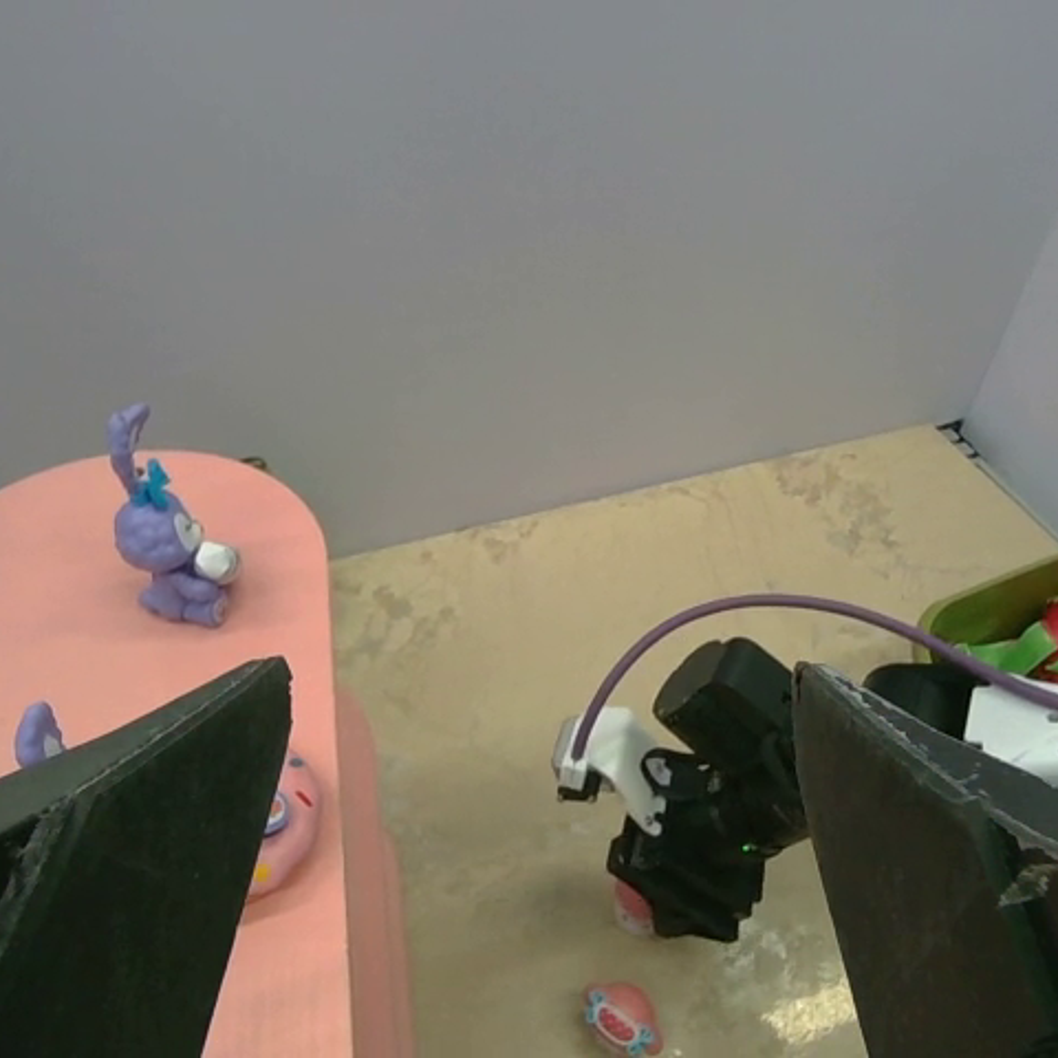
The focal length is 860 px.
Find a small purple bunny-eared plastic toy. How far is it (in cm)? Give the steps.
Pixel: (162, 541)
Opposite edges: (108, 446), (218, 625)
Apparent span = sqrt((218 - 108)^2 + (625 - 446)^2) = 210 px
Physical span: about 8.4 cm
Distance from the camera = focal length * physical span / apparent span = 860 * 8.4 / 210 = 34.4 cm
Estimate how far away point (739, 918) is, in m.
0.53
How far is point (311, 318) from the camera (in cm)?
69.2
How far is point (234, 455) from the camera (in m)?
0.75
